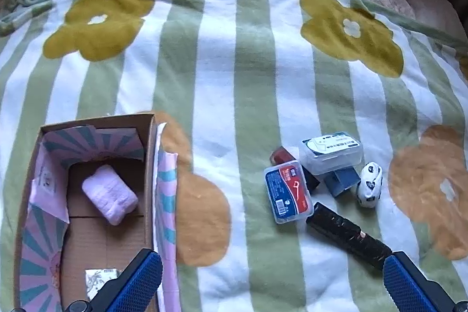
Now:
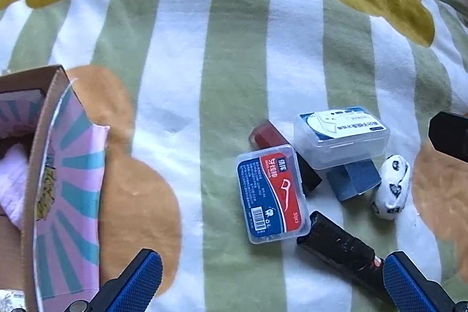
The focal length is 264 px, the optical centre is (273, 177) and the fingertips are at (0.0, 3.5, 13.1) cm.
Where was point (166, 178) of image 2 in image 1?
[218, 186]
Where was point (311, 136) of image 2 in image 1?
[310, 154]
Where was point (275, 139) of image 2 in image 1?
[287, 157]
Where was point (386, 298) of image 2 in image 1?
[377, 266]
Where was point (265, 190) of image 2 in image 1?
[283, 189]
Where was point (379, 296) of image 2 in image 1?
[370, 262]
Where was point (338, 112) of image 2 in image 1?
[328, 137]
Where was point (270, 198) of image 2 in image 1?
[287, 194]
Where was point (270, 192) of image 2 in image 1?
[287, 190]
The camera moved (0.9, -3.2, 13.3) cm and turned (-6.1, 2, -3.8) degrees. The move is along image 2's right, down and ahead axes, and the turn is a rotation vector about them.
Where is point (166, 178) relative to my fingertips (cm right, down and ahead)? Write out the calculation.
Same point in image 1: (218, 186)
Lens distortion: too large to triangulate
Depth by eye ≈ 22.5 cm
Right of the camera ≈ -9.7 cm
Down from the camera ≈ 0.1 cm
From the fingertips = (right, down, depth) − fingertips = (-9.7, 0.1, 22.5) − (0.0, 3.5, 13.1) = (-9.7, -3.4, 9.4) cm
If I closed now, would that point be between the fingertips? no
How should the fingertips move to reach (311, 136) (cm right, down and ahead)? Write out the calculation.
Same point in image 1: (310, 154)
Lens distortion: small
Without the rotation = (310, 154) rotated by (6.1, -2, 3.8) degrees = (304, 128)
Shift in y = 128 − 136 = -8 px, too small to triangulate
Depth by eye ≈ 23.1 cm
Right of the camera = (x − centre x) × depth ÷ focal length = (311 − 273) × 23.1 ÷ 264 = 3.3 cm
Down from the camera = (y − centre y) × depth ÷ focal length = (136 − 177) × 23.1 ÷ 264 = -3.6 cm
From the fingertips = (right, down, depth) − fingertips = (3.3, -3.6, 23.1) − (0.0, 3.5, 13.1) = (3.3, -7.1, 10.0) cm
If I closed now, would that point be between the fingertips? no
